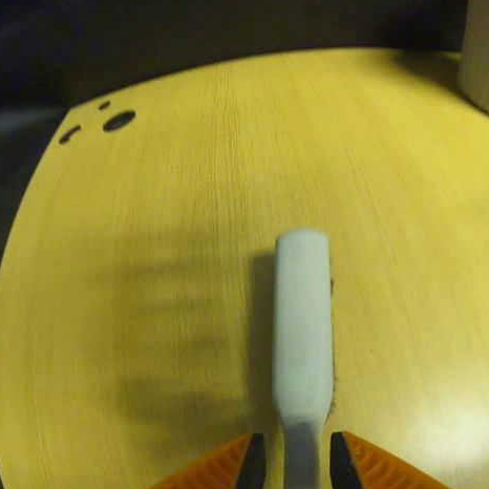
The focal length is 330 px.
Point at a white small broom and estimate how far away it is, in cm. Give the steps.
Pixel: (302, 324)
Edges: (275, 409), (330, 409)
Size in the image = 330 - 275 = 55 px
Physical size ≈ 2.8 cm
Depth = focal length * physical size / size in the image = 330 * 2.8 / 55 = 16.8 cm
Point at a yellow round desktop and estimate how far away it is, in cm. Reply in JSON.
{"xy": [436, 167], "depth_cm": 29.0}
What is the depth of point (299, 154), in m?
0.311
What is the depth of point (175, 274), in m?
0.269
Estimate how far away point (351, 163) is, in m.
0.301
